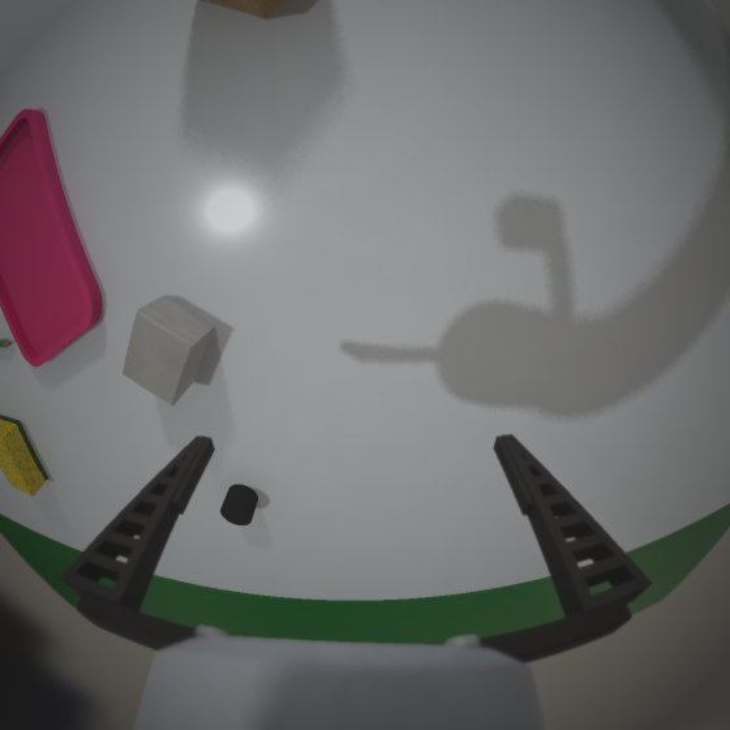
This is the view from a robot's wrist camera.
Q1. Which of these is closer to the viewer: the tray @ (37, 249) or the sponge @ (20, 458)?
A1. tray

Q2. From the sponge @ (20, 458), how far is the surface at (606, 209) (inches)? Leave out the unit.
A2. 22.3

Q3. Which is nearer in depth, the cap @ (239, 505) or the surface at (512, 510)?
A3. cap @ (239, 505)

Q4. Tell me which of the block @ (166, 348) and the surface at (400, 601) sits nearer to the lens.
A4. block @ (166, 348)

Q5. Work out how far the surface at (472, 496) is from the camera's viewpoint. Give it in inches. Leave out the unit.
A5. 9.9

